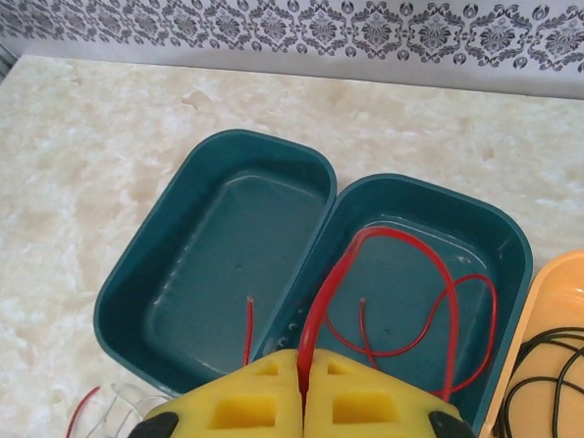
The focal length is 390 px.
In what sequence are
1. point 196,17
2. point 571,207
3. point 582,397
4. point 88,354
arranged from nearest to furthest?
1. point 582,397
2. point 571,207
3. point 88,354
4. point 196,17

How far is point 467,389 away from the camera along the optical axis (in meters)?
0.294

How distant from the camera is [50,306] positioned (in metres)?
0.433

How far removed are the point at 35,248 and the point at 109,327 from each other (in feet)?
0.668

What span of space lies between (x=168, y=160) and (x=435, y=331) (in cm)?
36.4

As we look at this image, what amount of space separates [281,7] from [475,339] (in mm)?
386

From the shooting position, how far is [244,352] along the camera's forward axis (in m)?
0.361

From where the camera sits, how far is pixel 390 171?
418 mm

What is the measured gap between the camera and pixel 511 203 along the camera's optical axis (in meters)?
0.375

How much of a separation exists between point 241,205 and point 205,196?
0.135 feet

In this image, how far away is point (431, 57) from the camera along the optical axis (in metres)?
0.422

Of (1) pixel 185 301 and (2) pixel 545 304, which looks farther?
(1) pixel 185 301

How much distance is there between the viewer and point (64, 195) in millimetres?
498

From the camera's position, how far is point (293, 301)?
32.5 cm

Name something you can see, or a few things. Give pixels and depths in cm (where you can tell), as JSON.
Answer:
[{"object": "black cable", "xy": [557, 381]}, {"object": "red cable", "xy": [329, 280]}, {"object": "teal tub", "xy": [444, 188]}, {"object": "orange tub", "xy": [561, 262], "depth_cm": 28.2}, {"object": "marbled bench", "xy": [81, 162], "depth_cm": 51.7}]

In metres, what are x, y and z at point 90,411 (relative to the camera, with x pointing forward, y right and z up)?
(0.373, -0.197, -0.188)

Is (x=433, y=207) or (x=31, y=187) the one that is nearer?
(x=433, y=207)

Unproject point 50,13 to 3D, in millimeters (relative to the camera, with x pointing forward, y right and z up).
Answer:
(540, -336, 286)
